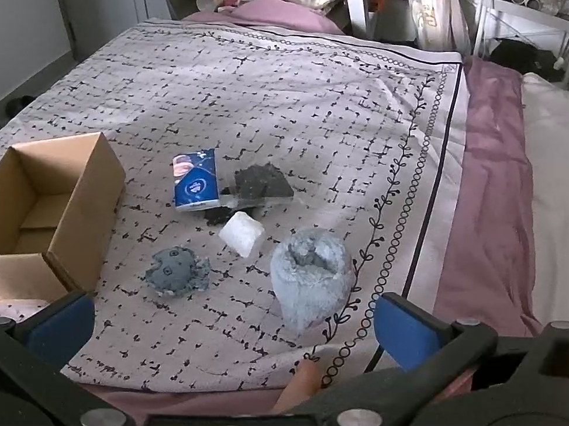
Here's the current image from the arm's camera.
measured depth of the patterned bedspread at (361, 124) (cm):
62
required jaw opening for the small denim soft toy at (179, 272) (cm):
7
the cardboard box at (33, 237) depth value (cm):
53
